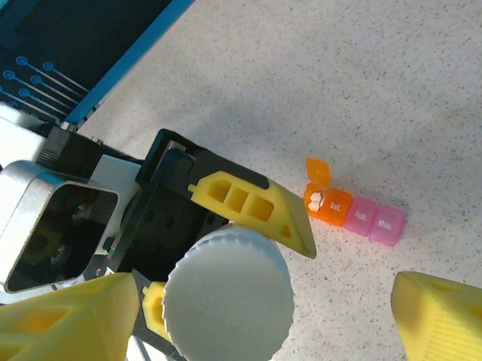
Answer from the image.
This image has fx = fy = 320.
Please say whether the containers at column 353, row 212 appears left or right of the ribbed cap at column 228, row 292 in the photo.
right

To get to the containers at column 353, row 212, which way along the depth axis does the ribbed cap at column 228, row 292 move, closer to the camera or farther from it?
farther

